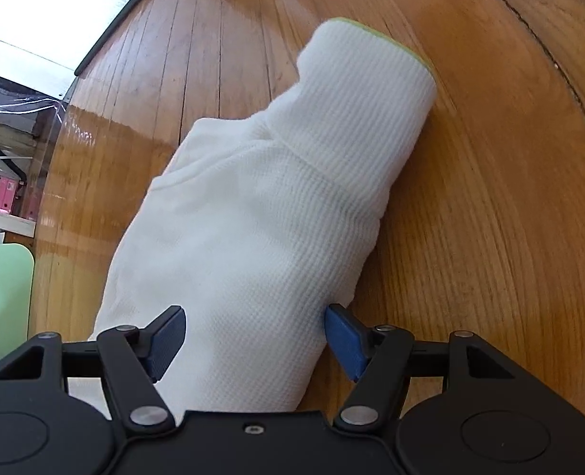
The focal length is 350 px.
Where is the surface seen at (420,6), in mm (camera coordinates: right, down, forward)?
(93, -156, 195)

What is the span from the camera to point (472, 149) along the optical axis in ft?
0.52

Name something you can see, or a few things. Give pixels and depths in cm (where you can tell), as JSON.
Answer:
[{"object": "garment", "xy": [259, 226]}, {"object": "ribbed cuff", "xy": [374, 92], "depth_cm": 14.0}]

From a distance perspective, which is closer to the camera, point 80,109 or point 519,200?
point 519,200

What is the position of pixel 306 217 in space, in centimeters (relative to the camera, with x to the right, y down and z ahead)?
(0.6, -0.8, 14.4)

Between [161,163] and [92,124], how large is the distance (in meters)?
0.50

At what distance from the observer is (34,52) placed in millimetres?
957

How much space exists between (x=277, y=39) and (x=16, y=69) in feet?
4.67

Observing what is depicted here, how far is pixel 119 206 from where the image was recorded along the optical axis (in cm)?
43.8

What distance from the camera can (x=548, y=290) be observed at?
4.83 inches

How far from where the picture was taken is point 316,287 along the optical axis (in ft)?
0.46

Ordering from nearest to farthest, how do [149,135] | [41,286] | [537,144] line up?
[537,144]
[149,135]
[41,286]

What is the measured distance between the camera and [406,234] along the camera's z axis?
17.6 centimetres

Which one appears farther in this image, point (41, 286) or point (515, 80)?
point (41, 286)

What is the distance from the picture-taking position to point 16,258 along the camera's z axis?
790 mm

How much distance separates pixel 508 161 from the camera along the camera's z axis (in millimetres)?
146

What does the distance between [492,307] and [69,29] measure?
1365mm

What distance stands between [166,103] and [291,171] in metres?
0.35
